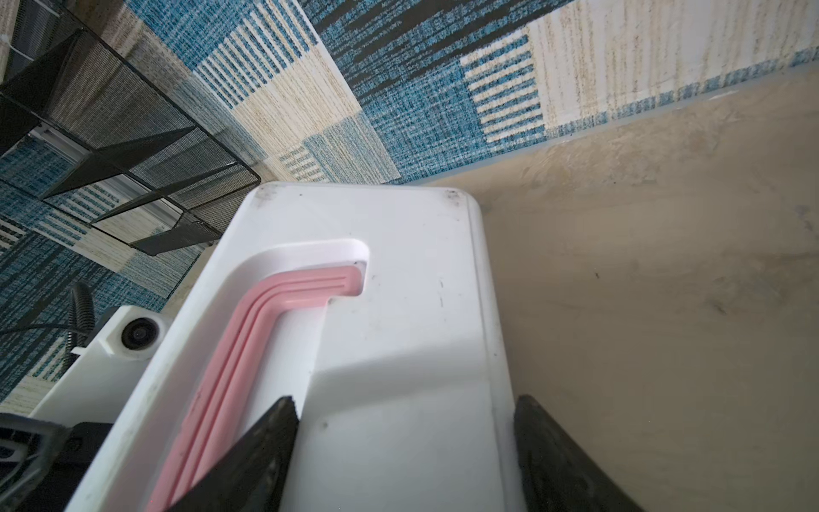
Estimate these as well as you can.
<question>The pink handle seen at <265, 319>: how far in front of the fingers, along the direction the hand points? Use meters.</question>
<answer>The axial distance from the jaws to the pink handle seen at <265, 319> is 0.052 m.</answer>
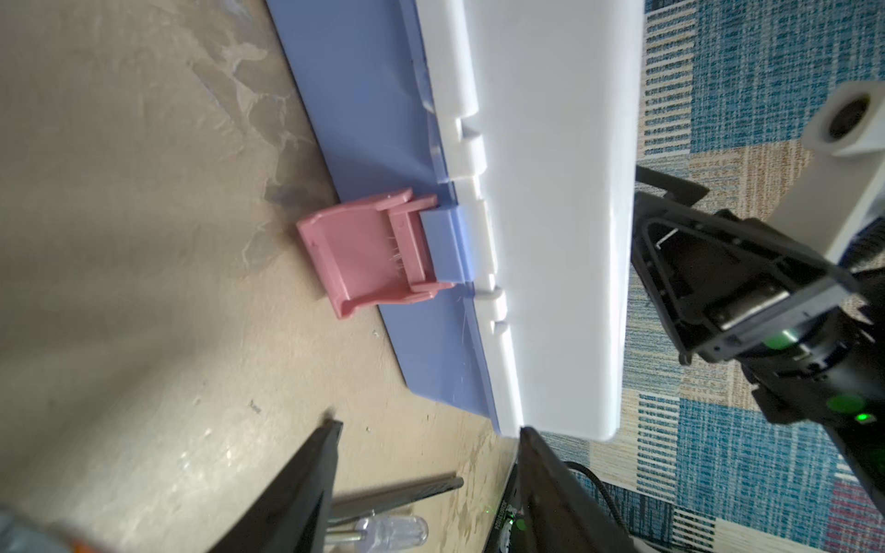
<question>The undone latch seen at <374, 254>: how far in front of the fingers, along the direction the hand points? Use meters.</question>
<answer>The axial distance from the jaws to the undone latch seen at <374, 254> is 0.059 m.</answer>
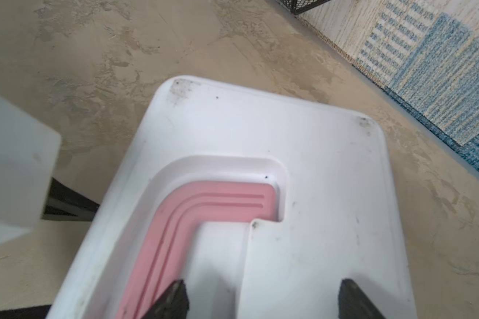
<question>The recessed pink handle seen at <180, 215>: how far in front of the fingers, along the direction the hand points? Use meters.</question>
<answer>The axial distance from the jaws to the recessed pink handle seen at <180, 215> is 0.031 m.</answer>
